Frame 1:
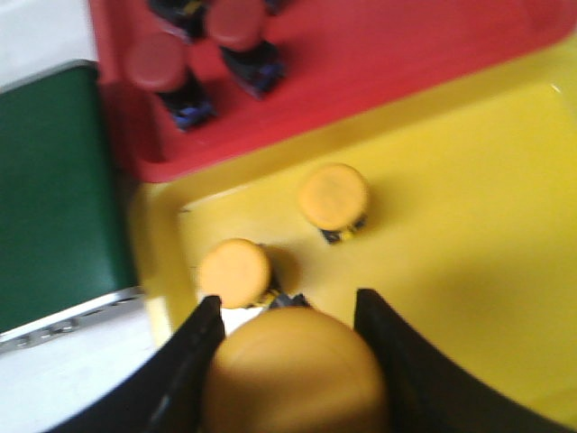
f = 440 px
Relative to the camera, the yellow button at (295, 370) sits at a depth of 8.6 cm.
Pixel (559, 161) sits 30.3 cm from the camera.
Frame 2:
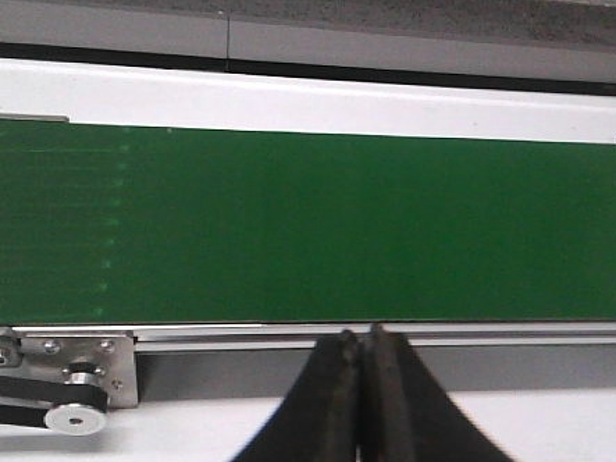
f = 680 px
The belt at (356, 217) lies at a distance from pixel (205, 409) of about 13.6 cm.
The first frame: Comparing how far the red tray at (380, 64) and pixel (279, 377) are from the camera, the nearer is pixel (279, 377).
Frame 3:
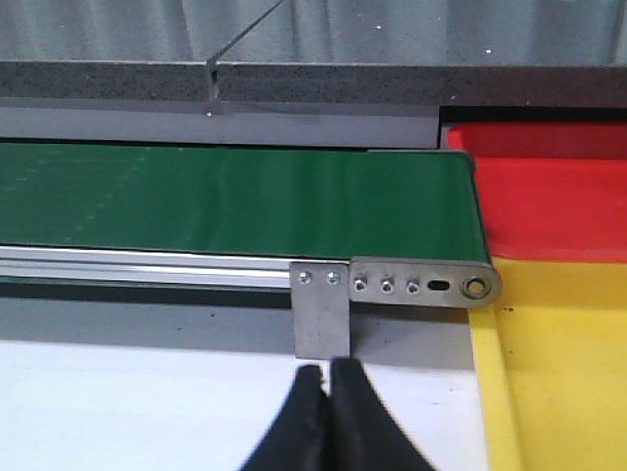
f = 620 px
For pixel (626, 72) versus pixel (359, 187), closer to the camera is pixel (359, 187).
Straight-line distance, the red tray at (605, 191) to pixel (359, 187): 26.0 cm.
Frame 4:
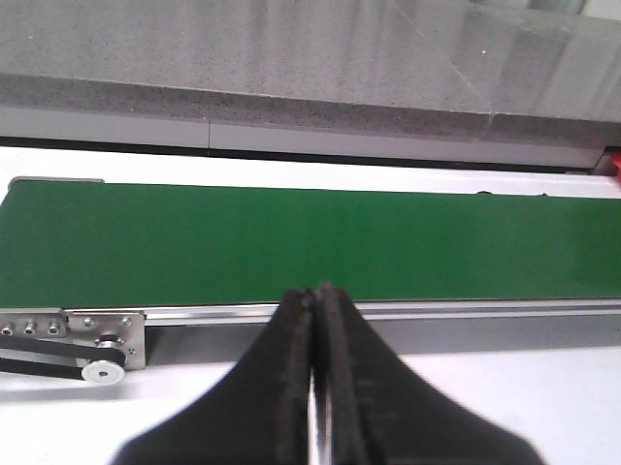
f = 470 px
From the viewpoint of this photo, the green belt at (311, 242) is 42.2 cm away.
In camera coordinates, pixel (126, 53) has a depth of 62.0 cm.
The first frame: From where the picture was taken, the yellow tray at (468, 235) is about 30.1 cm away.
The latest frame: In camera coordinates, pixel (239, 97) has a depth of 57.9 cm.
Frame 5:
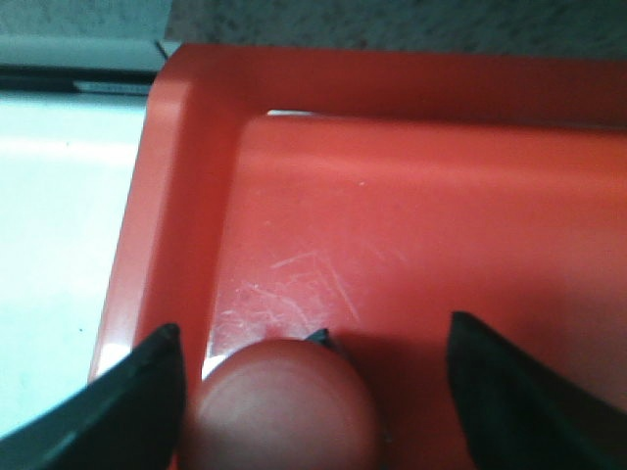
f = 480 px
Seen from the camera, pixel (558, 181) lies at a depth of 16.9 cm.
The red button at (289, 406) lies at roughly 8.8 cm from the camera.
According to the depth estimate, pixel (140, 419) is 8.9 cm from the camera.
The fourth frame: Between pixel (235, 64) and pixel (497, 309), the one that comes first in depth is pixel (497, 309).
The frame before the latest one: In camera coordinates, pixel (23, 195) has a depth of 41.8 cm.
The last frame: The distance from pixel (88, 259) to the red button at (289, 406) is 12.8 cm.
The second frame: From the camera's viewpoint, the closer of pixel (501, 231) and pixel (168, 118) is pixel (501, 231).
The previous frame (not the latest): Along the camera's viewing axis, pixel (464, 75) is 74.2 cm out.
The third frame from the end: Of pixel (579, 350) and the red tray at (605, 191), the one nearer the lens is pixel (579, 350).
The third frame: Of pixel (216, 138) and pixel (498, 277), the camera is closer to pixel (498, 277).
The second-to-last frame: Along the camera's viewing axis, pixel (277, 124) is 61.2 cm out.
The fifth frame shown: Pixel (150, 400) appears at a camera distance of 9.3 cm.
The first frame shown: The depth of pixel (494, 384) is 28.0 cm.
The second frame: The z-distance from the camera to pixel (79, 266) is 35.5 cm.
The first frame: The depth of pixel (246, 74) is 30.5 cm.
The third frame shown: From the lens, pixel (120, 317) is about 41.8 cm away.
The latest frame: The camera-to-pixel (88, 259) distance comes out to 18.6 cm.
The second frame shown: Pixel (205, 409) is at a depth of 38.3 cm.
